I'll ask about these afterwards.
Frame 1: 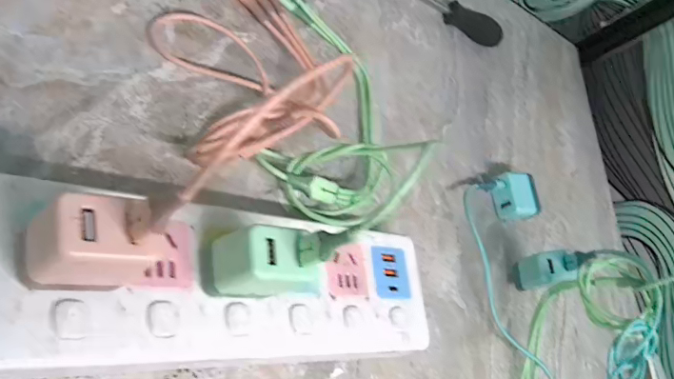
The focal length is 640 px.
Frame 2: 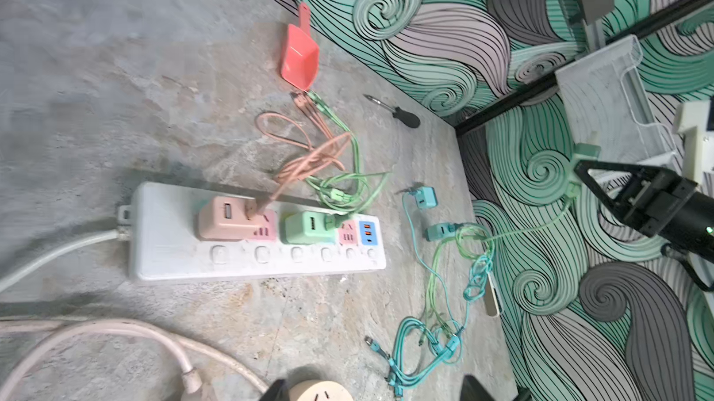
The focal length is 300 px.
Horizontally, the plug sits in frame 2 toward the left.
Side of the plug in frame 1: left.
